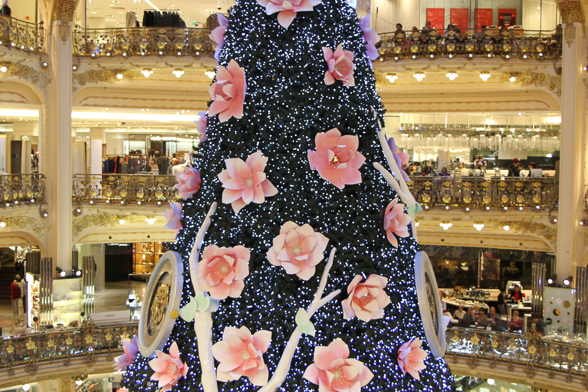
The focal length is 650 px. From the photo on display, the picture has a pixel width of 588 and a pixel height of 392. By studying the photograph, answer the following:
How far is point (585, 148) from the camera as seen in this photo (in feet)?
48.2

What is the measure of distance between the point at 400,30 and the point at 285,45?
11075 mm

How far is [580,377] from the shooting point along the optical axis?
12042 millimetres

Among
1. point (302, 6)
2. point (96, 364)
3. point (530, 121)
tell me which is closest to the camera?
point (302, 6)

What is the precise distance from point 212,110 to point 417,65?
11.0 m

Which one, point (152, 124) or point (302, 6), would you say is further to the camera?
point (152, 124)

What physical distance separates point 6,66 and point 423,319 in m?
12.9

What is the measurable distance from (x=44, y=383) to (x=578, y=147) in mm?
12818

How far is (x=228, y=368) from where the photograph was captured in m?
4.31

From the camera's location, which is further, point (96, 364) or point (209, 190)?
point (96, 364)

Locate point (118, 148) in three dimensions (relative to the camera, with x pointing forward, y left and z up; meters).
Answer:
(19.28, 5.21, 1.40)

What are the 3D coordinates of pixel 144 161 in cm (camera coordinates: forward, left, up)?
(1722, 395, 91)

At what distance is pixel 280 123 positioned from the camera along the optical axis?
15.9ft

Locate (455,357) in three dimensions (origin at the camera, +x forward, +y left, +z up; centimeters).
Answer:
(1311, -327, -326)

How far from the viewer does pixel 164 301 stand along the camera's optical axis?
17.1ft

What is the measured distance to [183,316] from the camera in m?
4.60

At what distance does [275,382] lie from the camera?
14.4 ft

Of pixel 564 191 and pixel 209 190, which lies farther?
pixel 564 191

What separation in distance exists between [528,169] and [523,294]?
11.2 ft

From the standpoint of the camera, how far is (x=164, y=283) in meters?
5.37

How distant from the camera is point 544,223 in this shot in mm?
15074

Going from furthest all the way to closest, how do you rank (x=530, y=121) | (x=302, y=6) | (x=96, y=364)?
(x=530, y=121)
(x=96, y=364)
(x=302, y=6)

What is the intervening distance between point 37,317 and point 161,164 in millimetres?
5007
